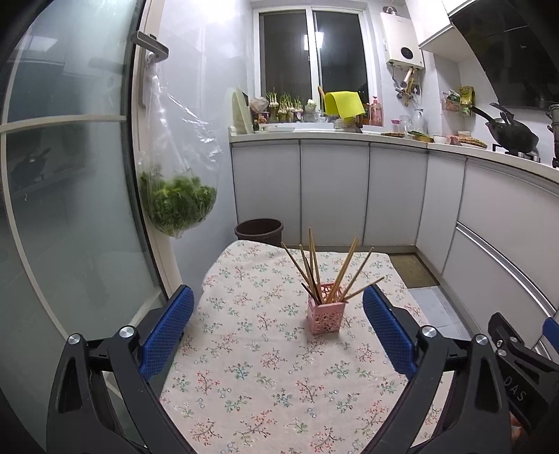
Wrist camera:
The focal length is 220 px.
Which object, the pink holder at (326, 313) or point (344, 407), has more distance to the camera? the pink holder at (326, 313)
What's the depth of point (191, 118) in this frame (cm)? 31.6cm
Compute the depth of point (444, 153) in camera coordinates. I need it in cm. 85.9cm
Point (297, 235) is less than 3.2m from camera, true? yep
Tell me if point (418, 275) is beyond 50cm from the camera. yep
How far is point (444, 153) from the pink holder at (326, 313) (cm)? 108.0cm
